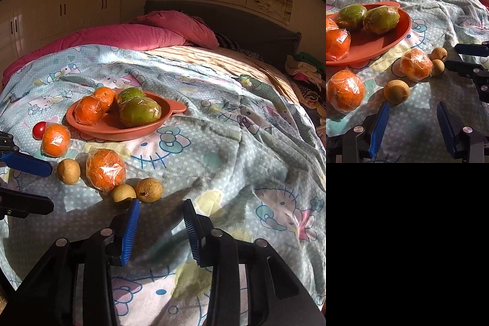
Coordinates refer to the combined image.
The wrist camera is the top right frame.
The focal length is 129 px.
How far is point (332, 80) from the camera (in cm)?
10.3
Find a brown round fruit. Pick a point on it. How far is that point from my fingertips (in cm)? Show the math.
Where the fingertips would meet: at (411, 107), depth: about 13.1 cm
Brown round fruit: at (397, 91), depth: about 13.0 cm
Ahead = object depth - fingertip depth = 13.0 - 13.1 = -0.1 cm
Right of the fingertips: about -1.5 cm
Down from the fingertips: about -1.7 cm
Distance = sqrt(ahead^2 + right^2 + down^2) = sqrt((-0.1)^2 + (-1.5)^2 + (-1.7)^2) = 2.3 cm
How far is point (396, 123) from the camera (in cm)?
12.6
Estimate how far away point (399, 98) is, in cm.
13.1
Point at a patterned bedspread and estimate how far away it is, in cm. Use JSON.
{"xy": [433, 14], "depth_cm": 21.9}
